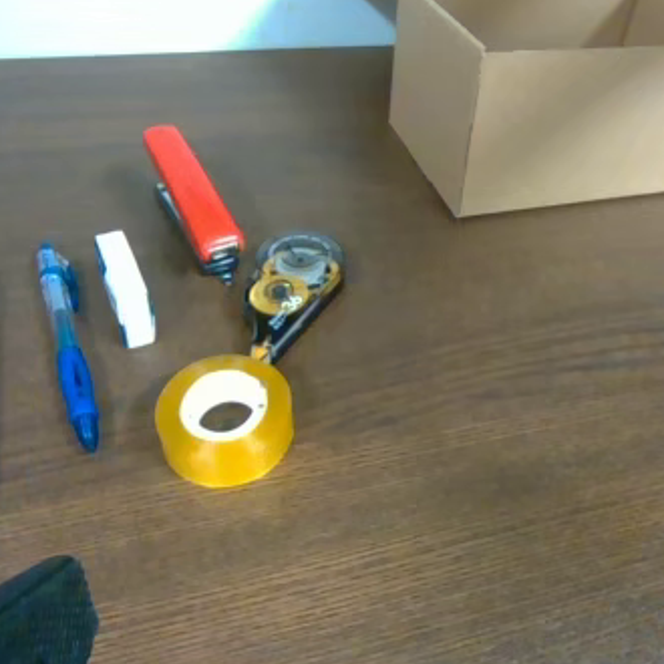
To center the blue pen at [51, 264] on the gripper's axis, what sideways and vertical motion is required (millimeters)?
left: 183 mm, down: 29 mm

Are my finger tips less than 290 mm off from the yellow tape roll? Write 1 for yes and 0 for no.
1

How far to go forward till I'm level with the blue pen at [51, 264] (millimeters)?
242 mm

